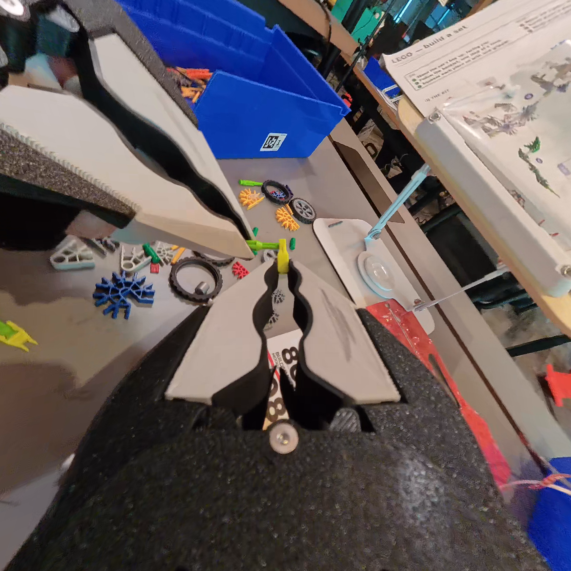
the depth at the surface at (145, 380)? Reply in plain English. I'd estimate 6.7 cm.
How far would I have to move to get from the surface at (101, 390) to the blue snowflake connector near (123, 292) in a straight line? Reply in plain English. The distance is about 6.8 cm.
What's the camera's distance to the blue snowflake connector near (123, 292)? Reply in plain English. About 18.0 cm.
Which is at a greater distance from the camera, the surface at (101, 390) or the surface at (357, 168)? Reply in plain English. The surface at (357, 168) is further.
Looking at this photo, is the surface at (557, 167) or the surface at (345, 259) farther from where the picture was taken? Reply in plain English. The surface at (345, 259), I'd say.
Estimate depth: the surface at (219, 60). Reply in plain English. It's 40.2 cm away.
Is the separation between the surface at (141, 523) and the camera under 2.3 cm? Answer yes or no. no
Let me check the distance from the surface at (141, 523) to the surface at (219, 60). Reply in plain English. Straight line: 55.9 cm.
